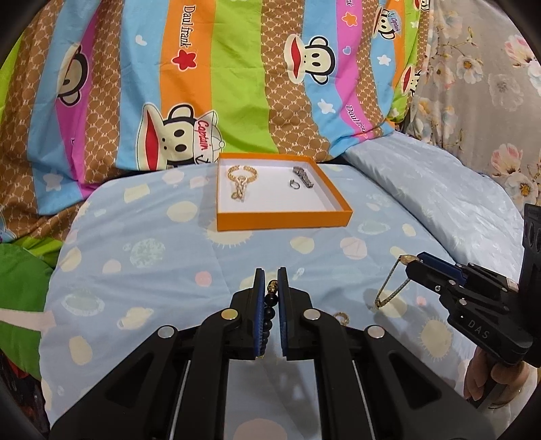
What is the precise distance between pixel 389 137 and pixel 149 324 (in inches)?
38.28

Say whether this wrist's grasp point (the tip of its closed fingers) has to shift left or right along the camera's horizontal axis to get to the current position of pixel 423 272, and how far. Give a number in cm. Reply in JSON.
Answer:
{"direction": "right", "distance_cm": 13.5}

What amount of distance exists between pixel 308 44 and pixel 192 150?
0.519 m

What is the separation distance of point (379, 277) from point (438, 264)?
11.1 centimetres

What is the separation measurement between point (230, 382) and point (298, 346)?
13.8 centimetres

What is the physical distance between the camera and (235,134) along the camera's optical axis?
0.478 meters

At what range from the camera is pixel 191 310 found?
0.191 meters

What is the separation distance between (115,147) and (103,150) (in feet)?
0.108

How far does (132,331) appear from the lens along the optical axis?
6.12 inches

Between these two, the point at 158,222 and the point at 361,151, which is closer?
the point at 158,222

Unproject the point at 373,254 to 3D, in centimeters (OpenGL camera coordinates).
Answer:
(15.5, -5.2, -28.4)

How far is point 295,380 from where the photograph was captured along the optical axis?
14.9cm

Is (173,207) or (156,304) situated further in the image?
(173,207)

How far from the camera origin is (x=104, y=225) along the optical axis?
251mm

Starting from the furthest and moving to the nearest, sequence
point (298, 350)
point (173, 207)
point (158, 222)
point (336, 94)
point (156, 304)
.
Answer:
point (336, 94) > point (173, 207) > point (158, 222) > point (156, 304) > point (298, 350)

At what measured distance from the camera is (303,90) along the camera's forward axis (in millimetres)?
541

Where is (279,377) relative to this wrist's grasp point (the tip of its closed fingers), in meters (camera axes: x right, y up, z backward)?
(0.009, -0.110, -0.020)

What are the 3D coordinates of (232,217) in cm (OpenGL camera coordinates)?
(-5.0, 0.3, -27.1)

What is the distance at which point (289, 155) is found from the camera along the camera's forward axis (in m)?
0.448

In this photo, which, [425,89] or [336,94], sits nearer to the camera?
[336,94]

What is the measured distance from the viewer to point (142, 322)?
167 mm

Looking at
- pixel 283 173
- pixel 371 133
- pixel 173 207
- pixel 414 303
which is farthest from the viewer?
pixel 371 133

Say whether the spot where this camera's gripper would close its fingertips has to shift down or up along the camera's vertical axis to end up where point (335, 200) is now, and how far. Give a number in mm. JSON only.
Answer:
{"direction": "up", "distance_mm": 70}

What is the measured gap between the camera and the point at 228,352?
6.1cm

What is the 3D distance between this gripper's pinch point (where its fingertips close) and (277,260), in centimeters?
12.8

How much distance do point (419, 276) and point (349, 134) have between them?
536mm

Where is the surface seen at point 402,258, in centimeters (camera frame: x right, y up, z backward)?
(12.7, -3.7, -16.8)
